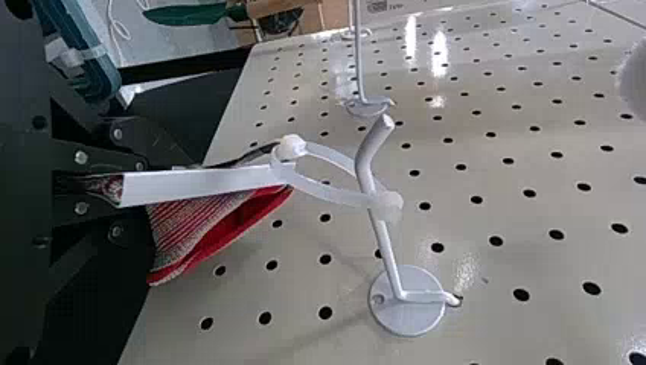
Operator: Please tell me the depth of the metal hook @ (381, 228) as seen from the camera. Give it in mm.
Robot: About 109 mm from the camera.
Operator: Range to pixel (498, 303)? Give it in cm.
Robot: About 14.2 cm from the camera.
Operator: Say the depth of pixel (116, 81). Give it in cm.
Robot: Depth: 18.1 cm.
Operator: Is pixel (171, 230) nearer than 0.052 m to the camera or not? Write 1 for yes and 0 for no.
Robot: 0
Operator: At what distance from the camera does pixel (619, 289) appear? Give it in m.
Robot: Somewhere near 0.139 m.
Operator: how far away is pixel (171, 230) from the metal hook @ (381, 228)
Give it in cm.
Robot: About 8.2 cm, straight-line.
